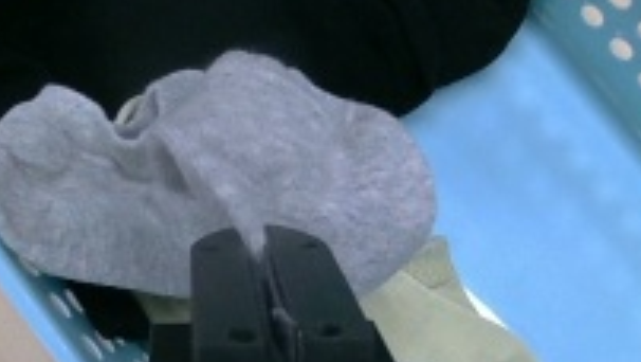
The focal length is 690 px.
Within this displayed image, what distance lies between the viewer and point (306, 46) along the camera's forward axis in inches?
10.16

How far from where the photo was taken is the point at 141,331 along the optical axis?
21.2 centimetres

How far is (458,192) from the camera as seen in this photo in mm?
272

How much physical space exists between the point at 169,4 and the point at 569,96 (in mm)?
152

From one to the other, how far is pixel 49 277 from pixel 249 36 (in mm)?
118

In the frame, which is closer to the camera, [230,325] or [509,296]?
[230,325]

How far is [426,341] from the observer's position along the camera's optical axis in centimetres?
25.6

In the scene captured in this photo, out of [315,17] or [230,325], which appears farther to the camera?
[315,17]

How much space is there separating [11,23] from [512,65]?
184mm

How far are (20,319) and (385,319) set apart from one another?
5.41 inches

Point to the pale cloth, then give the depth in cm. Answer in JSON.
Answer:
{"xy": [455, 341], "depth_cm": 25.7}

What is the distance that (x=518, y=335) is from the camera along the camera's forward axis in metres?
0.268

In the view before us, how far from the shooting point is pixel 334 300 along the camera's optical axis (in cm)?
8.9

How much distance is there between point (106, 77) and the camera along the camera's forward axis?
0.833ft

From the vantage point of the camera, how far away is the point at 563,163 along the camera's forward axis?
277mm

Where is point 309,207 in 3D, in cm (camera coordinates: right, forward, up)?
(-0.3, 14.2, -0.6)

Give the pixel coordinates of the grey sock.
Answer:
[220, 176]

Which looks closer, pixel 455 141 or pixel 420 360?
pixel 420 360

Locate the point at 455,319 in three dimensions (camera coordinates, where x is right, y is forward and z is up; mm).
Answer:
(47, 258, -50)
